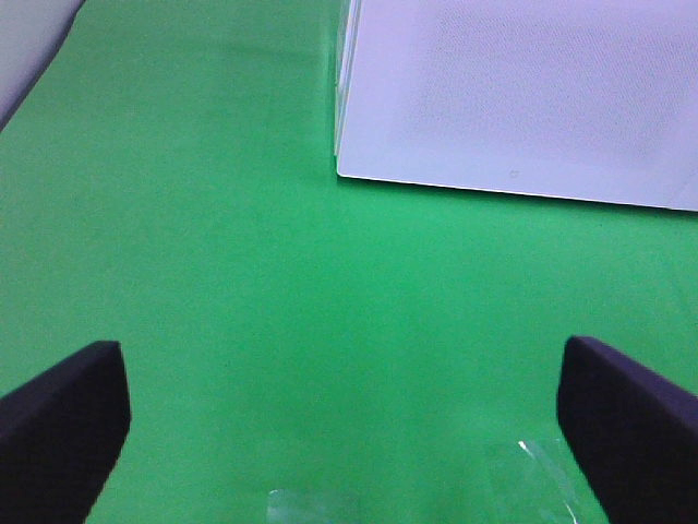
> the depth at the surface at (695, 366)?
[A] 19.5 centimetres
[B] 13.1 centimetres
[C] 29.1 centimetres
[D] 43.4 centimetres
[D]
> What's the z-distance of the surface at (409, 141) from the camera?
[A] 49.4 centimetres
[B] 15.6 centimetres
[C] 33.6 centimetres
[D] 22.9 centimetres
[A]
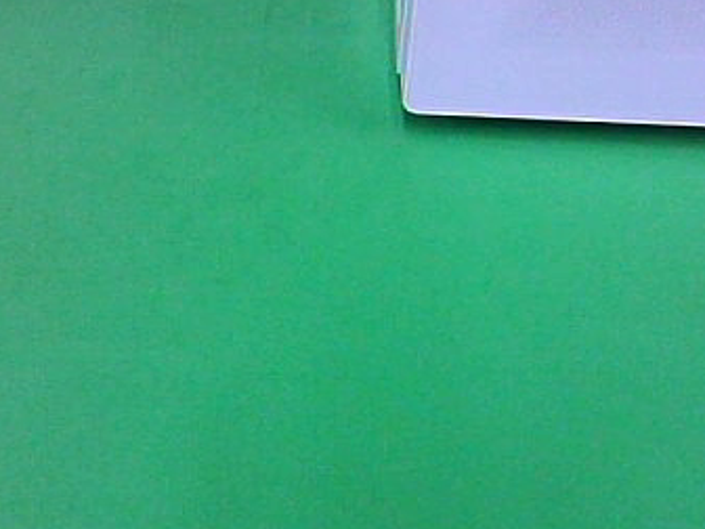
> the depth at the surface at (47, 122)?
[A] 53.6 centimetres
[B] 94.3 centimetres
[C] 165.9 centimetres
[A]
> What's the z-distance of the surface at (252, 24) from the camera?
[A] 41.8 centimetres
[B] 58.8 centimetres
[B]
